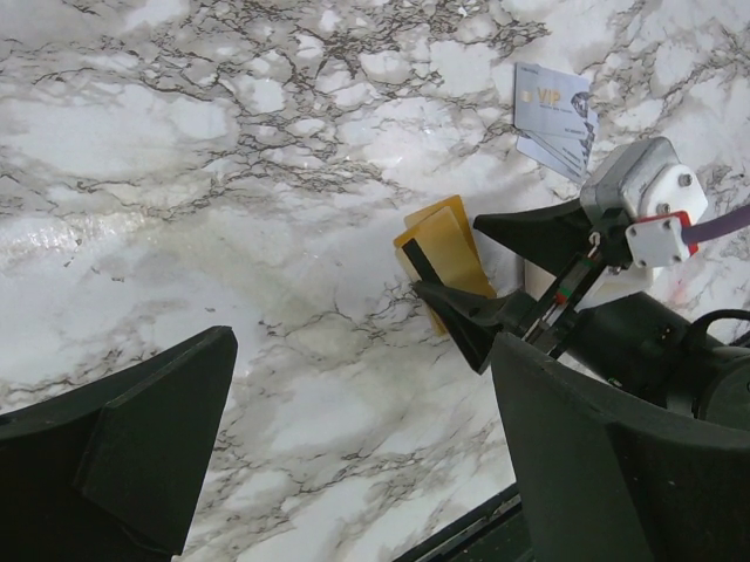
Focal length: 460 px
Prompt: distance camera the pale silver card at (551, 98)
Response: 393 millimetres

Prompt: Would the pale silver card at (551, 98) make it through a 30 millimetres-wide passage?
Response: nope

